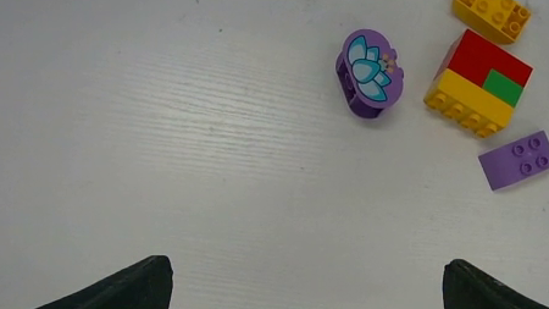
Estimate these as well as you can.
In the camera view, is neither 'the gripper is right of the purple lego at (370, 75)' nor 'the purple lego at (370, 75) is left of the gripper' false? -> No
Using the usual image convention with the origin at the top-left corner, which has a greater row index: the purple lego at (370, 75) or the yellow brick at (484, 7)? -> The purple lego
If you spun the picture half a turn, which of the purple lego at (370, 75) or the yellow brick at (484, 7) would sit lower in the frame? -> The yellow brick
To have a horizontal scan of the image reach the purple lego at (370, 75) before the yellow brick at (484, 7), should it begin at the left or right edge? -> Left
